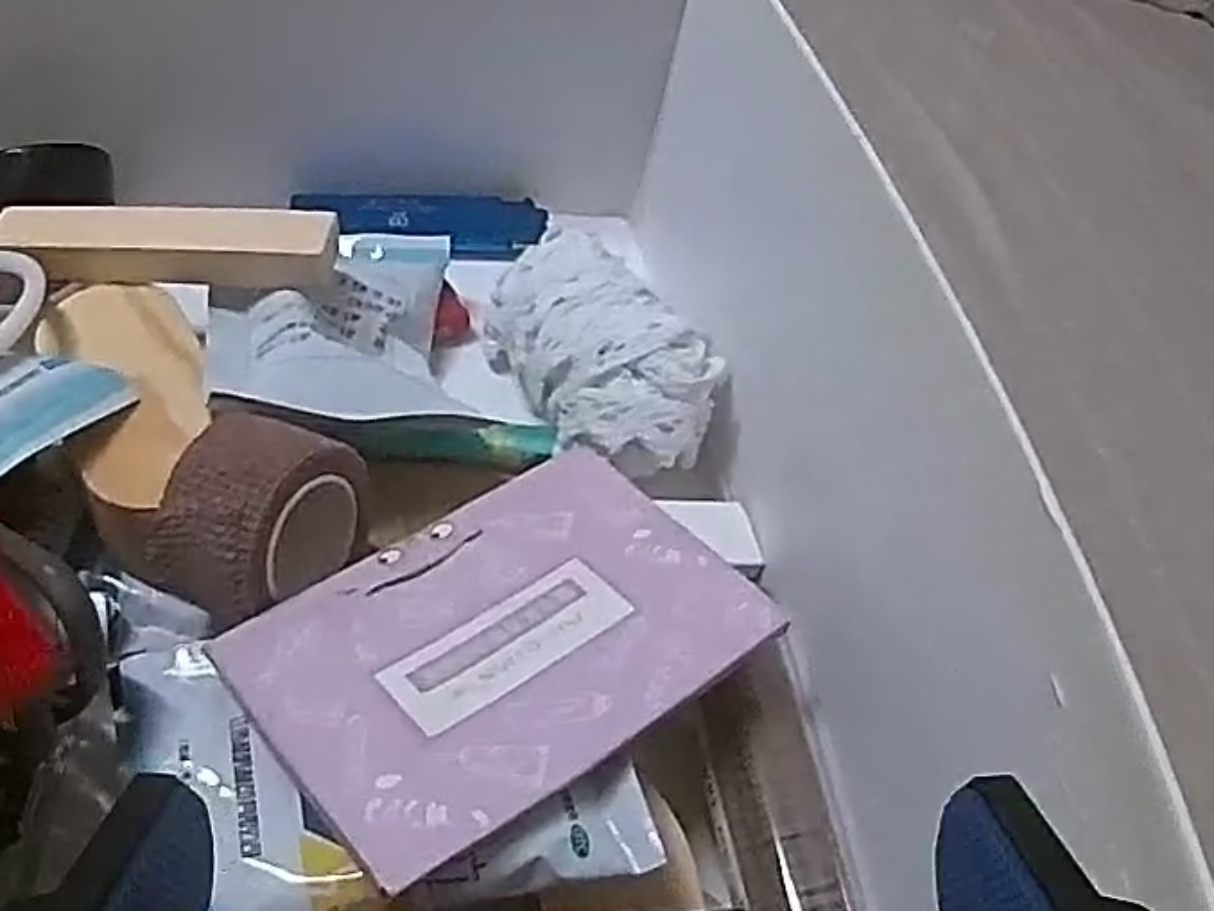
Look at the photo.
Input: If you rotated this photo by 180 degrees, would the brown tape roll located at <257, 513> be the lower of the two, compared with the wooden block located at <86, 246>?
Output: no
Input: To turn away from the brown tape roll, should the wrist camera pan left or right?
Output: right
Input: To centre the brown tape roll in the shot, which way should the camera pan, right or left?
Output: left
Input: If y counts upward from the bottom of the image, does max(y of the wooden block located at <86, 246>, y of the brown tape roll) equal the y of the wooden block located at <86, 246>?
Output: yes
